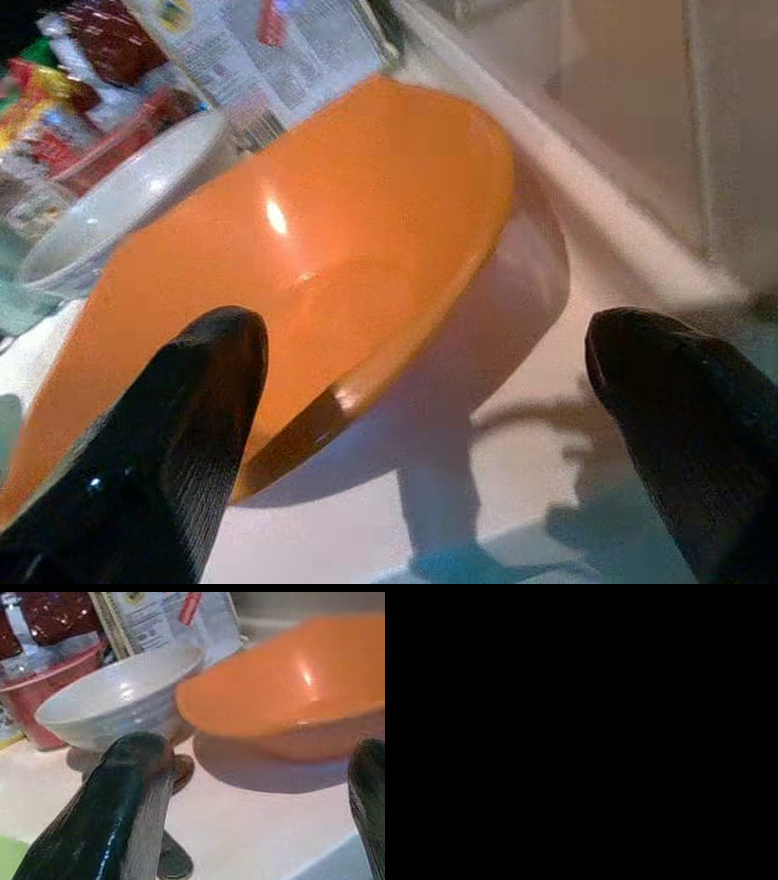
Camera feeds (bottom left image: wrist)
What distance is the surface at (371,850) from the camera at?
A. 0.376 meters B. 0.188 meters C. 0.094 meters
C
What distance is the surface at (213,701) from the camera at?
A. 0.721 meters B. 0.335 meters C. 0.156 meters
B
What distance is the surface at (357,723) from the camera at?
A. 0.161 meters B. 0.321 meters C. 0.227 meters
C
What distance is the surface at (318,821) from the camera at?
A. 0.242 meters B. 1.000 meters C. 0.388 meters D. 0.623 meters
A
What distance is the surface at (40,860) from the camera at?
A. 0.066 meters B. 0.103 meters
A
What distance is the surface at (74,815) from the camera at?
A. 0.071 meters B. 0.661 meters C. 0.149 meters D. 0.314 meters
A
